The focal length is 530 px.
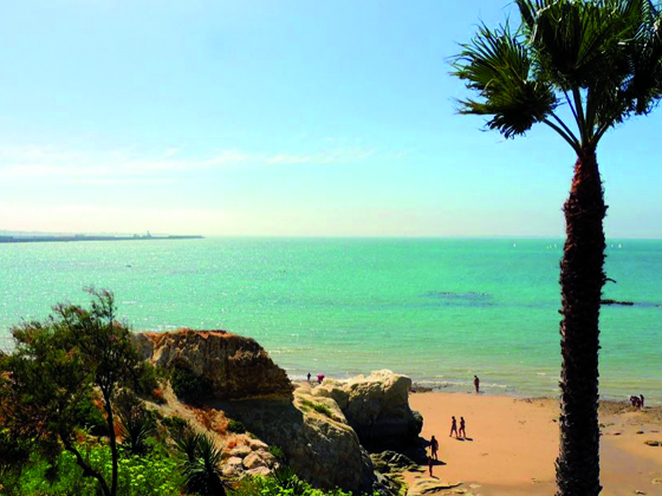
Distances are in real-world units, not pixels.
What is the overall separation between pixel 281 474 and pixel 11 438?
7.70 metres

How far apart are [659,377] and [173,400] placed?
131 feet

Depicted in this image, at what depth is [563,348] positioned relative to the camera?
8288 mm

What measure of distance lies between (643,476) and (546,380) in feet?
59.5

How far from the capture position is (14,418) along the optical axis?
898 centimetres

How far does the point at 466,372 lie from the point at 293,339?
2132 centimetres

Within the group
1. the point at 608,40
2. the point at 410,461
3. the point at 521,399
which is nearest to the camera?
the point at 608,40

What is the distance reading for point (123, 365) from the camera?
994 cm

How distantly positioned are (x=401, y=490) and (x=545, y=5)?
19.3m

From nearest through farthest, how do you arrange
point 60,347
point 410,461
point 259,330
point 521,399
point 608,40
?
point 608,40 < point 60,347 < point 410,461 < point 521,399 < point 259,330

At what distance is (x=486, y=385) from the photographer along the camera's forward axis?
41.3m

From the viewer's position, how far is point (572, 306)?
8129mm

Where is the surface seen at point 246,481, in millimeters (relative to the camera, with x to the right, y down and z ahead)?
(-2354, 6524, 14986)

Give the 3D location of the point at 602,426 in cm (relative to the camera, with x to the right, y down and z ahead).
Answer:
(1570, 1037, 3041)

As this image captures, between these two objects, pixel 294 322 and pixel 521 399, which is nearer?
pixel 521 399

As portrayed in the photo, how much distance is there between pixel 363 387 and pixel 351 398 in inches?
31.5

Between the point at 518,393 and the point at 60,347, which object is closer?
the point at 60,347

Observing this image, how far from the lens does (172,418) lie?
59.5 feet

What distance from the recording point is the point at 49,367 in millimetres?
8851

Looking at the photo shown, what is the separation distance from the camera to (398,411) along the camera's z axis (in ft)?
88.6

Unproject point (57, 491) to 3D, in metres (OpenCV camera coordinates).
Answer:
(-5.85, 5.23, 11.62)

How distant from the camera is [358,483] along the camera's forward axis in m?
19.4

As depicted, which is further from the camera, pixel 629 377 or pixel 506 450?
pixel 629 377
